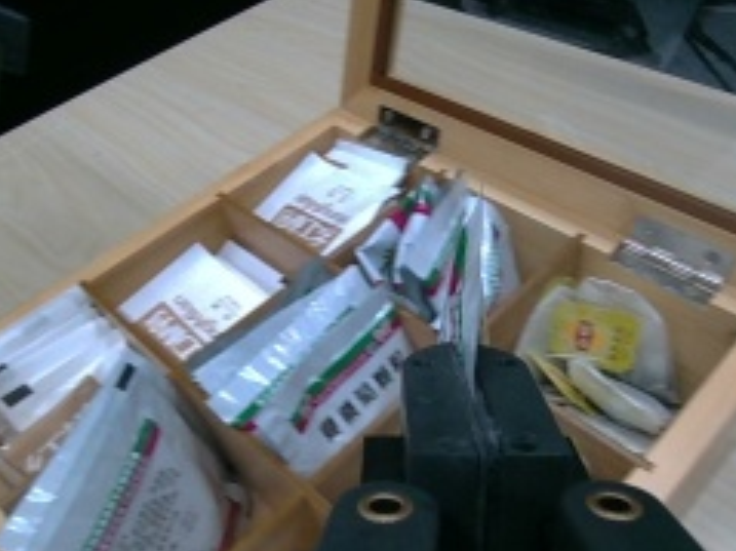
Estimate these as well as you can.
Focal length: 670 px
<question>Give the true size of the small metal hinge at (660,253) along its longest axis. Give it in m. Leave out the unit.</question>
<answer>0.036</answer>
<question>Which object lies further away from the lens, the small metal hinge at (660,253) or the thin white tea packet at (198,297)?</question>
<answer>thin white tea packet</answer>
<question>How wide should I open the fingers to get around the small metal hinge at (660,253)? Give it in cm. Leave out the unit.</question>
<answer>2.0</answer>
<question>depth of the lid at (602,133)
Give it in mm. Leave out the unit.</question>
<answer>419</answer>
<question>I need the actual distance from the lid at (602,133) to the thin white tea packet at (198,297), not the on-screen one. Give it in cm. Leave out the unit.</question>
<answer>27.6</answer>
